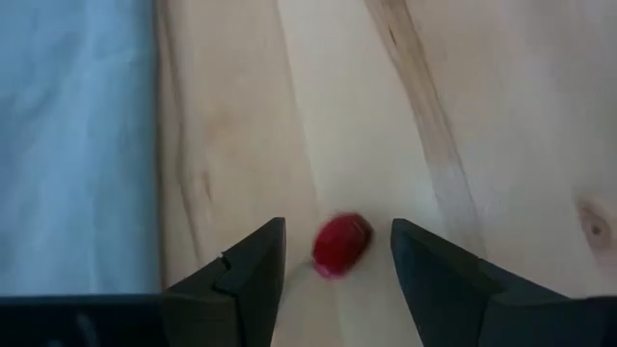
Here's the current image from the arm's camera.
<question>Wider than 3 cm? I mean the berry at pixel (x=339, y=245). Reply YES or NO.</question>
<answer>NO</answer>
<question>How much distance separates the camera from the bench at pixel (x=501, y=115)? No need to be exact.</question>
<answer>12 cm.</answer>
